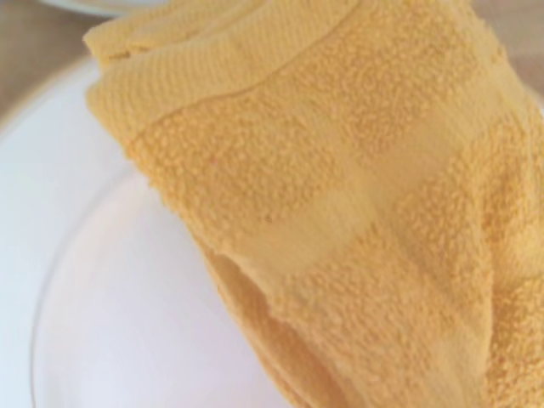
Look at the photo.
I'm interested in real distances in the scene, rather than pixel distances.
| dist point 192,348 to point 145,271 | 1.3 inches |
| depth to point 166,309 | 7.4 inches |
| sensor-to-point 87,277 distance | 7.4 inches |
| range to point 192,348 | 7.5 inches |
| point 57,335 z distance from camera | 7.3 inches |
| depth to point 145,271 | 7.4 inches |
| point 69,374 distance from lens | 7.2 inches |
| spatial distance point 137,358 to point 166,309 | 0.8 inches |
